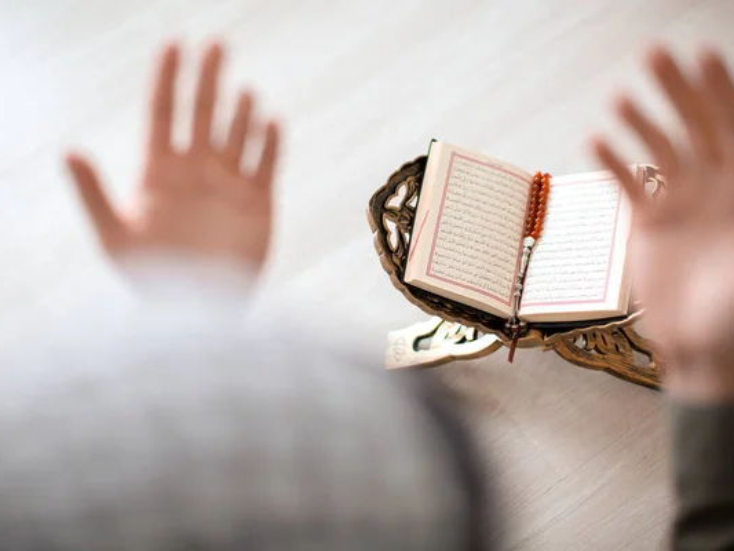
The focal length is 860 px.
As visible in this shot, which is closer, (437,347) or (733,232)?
(733,232)

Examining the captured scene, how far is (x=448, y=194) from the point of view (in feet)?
4.45

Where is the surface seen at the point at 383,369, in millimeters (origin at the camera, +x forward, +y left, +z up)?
(350, -7, -38)

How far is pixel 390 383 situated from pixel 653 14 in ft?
6.06

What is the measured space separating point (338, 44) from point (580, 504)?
3.81ft

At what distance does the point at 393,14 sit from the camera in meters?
2.05

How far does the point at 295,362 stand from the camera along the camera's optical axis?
33cm

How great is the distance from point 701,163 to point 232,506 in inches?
22.4

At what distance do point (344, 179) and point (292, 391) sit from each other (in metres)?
1.57

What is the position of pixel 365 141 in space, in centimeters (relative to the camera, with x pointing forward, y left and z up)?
(190, 0, 30)

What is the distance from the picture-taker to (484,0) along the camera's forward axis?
6.68ft

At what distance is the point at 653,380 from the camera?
153cm

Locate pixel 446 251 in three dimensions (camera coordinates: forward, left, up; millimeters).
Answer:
(1327, -123, 37)

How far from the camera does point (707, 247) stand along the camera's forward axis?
2.25 ft

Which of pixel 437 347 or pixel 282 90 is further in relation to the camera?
pixel 282 90

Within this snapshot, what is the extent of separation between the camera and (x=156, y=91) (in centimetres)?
68

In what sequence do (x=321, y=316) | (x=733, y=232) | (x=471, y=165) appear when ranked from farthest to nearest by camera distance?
(x=321, y=316), (x=471, y=165), (x=733, y=232)

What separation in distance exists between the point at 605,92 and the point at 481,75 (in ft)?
0.90

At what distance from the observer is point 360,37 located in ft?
6.65

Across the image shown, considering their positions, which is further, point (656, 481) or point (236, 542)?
point (656, 481)

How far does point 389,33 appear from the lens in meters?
2.02

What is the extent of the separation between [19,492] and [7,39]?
2045 millimetres

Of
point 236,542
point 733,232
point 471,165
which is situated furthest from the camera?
point 471,165
